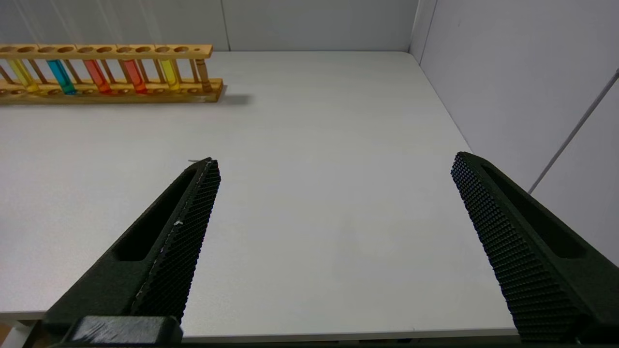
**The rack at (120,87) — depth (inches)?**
21.7 inches

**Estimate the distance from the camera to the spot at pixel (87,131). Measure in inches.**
18.1 inches

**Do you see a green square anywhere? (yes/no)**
no

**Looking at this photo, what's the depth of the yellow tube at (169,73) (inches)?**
22.2 inches

